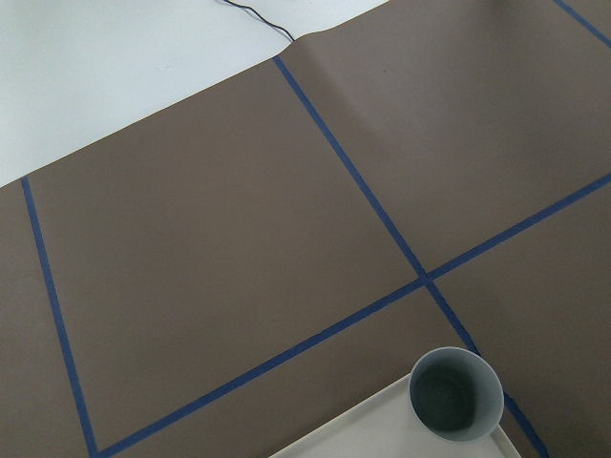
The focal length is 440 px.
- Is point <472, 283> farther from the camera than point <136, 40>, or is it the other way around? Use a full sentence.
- Between point <472, 283> and point <136, 40>, the object deeper in the scene is point <136, 40>.
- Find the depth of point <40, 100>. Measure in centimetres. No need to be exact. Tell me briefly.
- Point <40, 100> appears at a camera distance of 83 cm.
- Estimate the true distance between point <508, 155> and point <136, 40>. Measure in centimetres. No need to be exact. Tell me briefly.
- The straight-line distance between point <508, 155> and point <136, 40> is 71 cm.
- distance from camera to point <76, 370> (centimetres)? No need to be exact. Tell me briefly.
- The picture puts point <76, 370> at a depth of 50 cm.
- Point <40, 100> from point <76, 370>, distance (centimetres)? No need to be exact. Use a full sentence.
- The segment joining point <40, 100> and point <76, 370> has a length of 57 cm.
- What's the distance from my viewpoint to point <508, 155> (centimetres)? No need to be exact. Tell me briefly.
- The picture puts point <508, 155> at a depth of 55 cm.
